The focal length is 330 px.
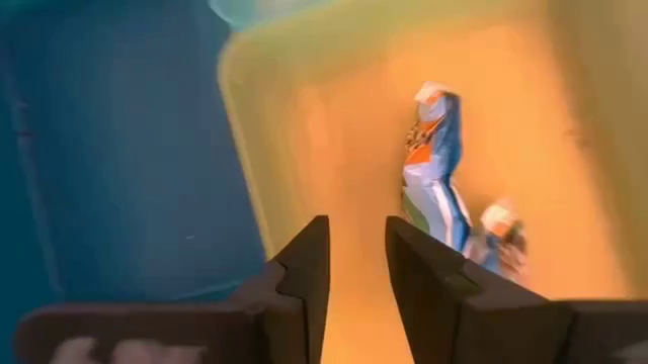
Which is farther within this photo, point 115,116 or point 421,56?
point 115,116

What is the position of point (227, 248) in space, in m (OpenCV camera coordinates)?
(-0.064, 0.045, 0.218)

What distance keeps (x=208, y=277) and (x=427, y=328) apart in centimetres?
18.1

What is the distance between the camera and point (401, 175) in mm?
200

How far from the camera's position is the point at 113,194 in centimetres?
22.9

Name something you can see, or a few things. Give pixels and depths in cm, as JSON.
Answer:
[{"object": "yellow plastic bin", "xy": [344, 120], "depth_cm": 20.6}]

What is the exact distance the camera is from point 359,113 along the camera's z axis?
0.671 ft

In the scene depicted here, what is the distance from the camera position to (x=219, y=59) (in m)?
0.219

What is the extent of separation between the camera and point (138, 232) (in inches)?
8.92

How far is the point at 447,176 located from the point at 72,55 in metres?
0.268

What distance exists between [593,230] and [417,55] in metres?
0.140

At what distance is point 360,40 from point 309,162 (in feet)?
0.254

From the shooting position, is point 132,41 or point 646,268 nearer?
point 646,268

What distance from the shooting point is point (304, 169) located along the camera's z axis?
0.688 feet

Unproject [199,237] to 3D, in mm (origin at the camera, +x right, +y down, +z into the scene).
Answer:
(-83, 39, 221)

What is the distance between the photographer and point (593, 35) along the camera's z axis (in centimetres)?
16.3

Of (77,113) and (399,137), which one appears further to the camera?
(77,113)

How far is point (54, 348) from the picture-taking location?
0.113 feet
